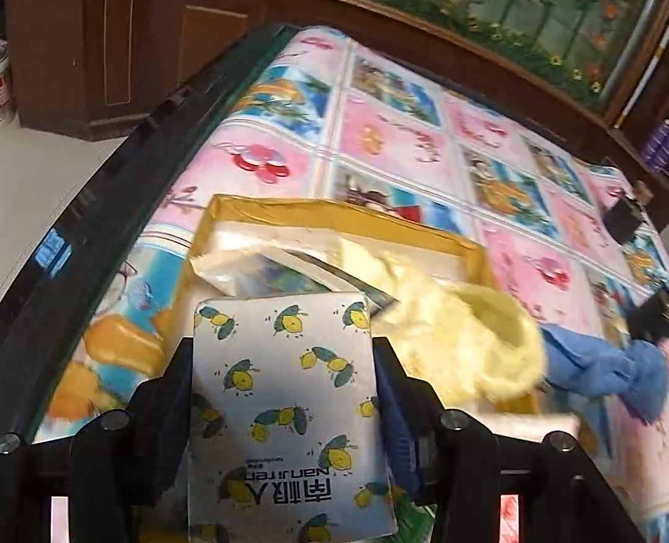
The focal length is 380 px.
Prompt: Which has the larger distance to the camera, the point seen at (287, 418) or the yellow box seen at (340, 218)?
Response: yellow box

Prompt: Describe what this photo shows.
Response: A black gripper holds a white package with a lemon pattern over an open box with yellow edges on a table. The table has a colourful patterned cover, and yellow and blue cloths lie in and beside the box. Dark wooden furniture stands in the background.

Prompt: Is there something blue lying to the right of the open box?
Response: Yes, a bunched-up blue cloth is lying there.

Prompt: What depth would a depth sensor at the camera report for the wooden cabinet seen at (84, 46)? Measure in centimeters. Digits only.
Response: 95.3

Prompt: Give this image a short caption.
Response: Robot gripper holding a patterned package above a table

